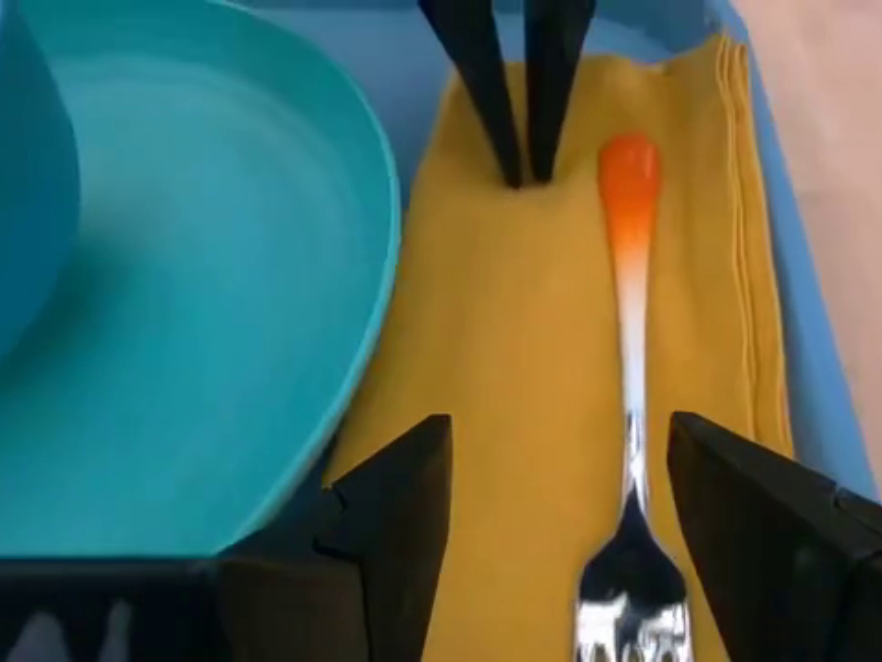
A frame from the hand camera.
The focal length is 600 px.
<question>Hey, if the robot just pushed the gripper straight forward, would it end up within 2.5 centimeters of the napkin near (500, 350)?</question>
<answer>yes</answer>
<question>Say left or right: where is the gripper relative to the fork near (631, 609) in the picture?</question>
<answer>left</answer>
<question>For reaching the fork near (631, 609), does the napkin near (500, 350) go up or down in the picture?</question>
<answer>down</answer>
